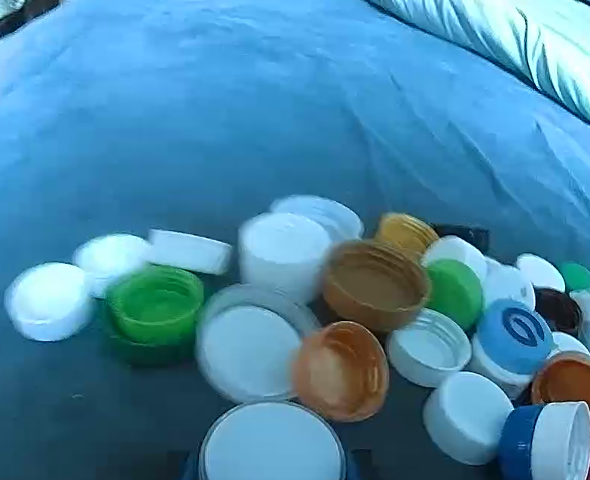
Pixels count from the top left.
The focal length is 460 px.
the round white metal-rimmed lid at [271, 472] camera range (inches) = 4.0
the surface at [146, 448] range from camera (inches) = 4.7
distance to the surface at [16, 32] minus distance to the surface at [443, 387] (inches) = 16.4
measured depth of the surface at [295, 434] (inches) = 4.4
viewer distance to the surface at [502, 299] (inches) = 6.7
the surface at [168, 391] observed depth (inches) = 5.4
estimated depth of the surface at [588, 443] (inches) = 4.5
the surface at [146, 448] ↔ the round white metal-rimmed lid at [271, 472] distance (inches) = 1.7
